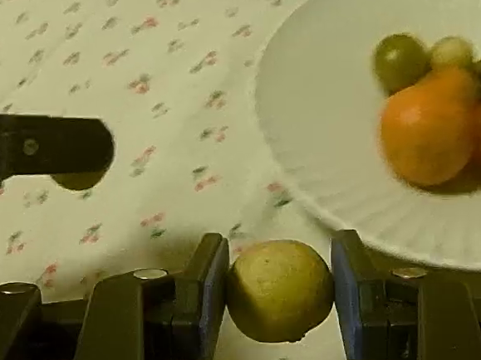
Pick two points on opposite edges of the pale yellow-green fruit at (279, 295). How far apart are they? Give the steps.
True span: about 2.2 cm
Edge pixels: (279, 240), (279, 342)
Apparent span = 342 - 240 = 102 px
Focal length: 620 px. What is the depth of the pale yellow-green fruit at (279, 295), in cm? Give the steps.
Distance from the camera = focal length * true span / apparent span = 620 * 2.2 / 102 = 13.4 cm
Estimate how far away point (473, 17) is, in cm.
34.0
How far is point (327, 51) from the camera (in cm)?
32.2
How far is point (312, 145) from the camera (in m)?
0.273
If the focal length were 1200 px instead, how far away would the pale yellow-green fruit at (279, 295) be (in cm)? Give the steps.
Distance from the camera = focal length * true span / apparent span = 1200 * 2.2 / 102 = 25.9 cm
